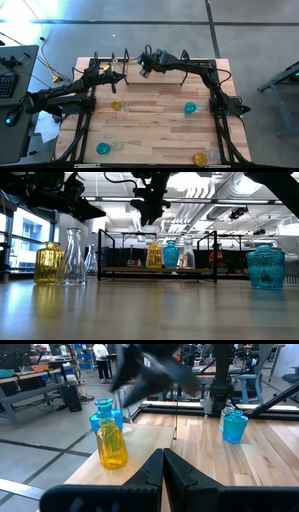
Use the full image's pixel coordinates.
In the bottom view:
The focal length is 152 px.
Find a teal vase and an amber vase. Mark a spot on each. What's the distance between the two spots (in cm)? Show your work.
Teal vase: pixel (107, 414), depth ≈ 38.7 cm
Amber vase: pixel (112, 444), depth ≈ 33.0 cm
Difference across the image ≈ 7.8 cm
Depth difference = 38.7 - 33.0 = 5.7 cm
Total distance = √(difference across the image² + depth difference²) = √(7.8² + 5.7²) = 9.7 cm
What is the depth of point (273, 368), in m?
4.45
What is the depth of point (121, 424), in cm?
43.9
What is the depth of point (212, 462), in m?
0.42
